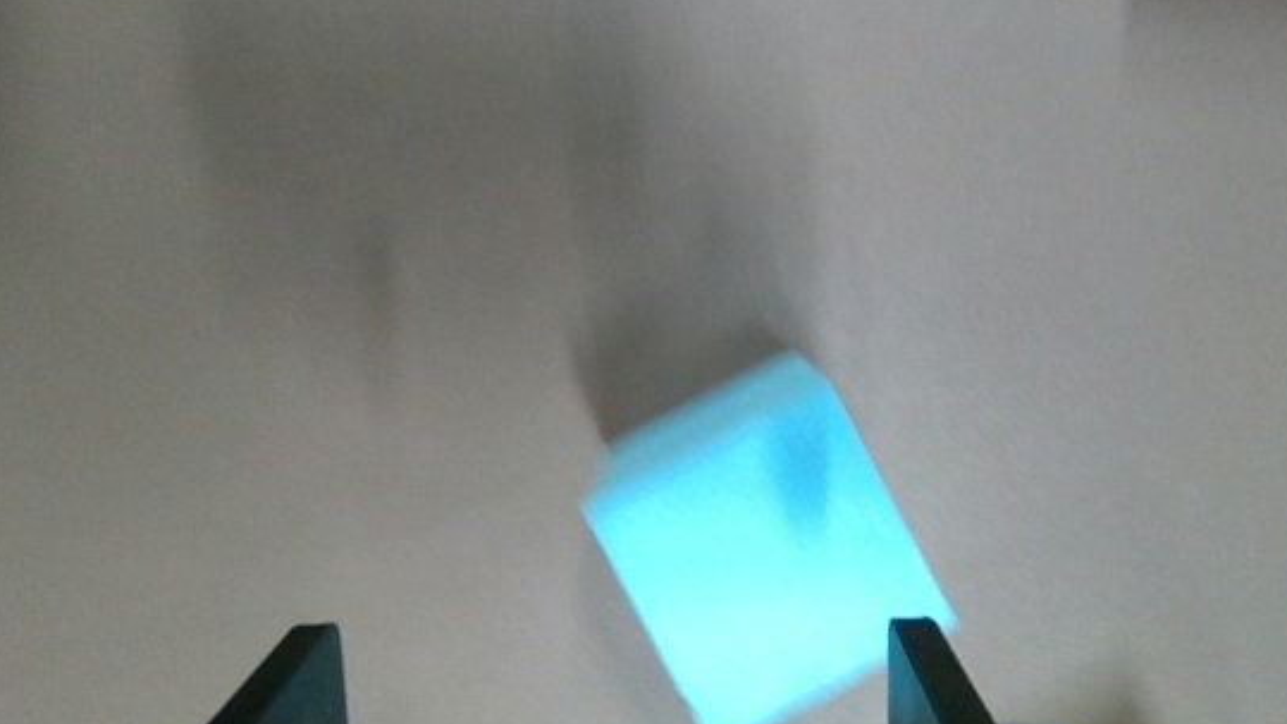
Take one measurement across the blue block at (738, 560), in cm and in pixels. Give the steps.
Actual span ≈ 5.7 cm
Edges: (637, 614), (884, 483)
Span in the image = sqrt((884 - 637)^2 + (614 - 483)^2) = 280 px
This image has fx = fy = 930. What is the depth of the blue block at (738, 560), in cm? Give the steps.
Distance = focal length * actual span / span in the image = 930 * 5.7 / 280 = 18.9 cm
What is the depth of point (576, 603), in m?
0.251
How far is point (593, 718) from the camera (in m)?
0.253
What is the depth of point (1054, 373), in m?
0.249
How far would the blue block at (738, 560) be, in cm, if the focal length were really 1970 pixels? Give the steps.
Distance = focal length * actual span / span in the image = 1970 * 5.7 / 280 = 40.1 cm
